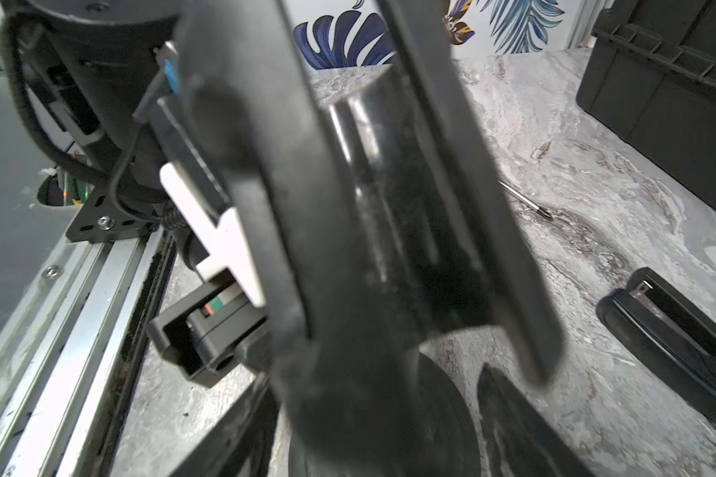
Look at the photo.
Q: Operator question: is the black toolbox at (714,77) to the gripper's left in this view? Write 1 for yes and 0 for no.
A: 0
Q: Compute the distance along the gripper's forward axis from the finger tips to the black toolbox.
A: 10.3 inches
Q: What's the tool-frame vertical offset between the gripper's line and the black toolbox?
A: 2.4 inches up
